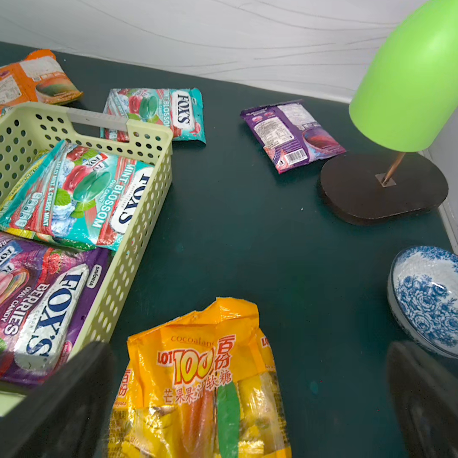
- For the gripper to avoid the crinkled orange bag seen at 198,403, is the correct image-space direction down or up?
= up
- In the frame, is the crinkled orange bag seen at 198,403 right or left of the jaws?
= left
- Would going 0.15 m forward take the gripper's fingertips beyond the crinkled orange bag seen at 198,403? Write 1 for yes and 0 for no.
= 1
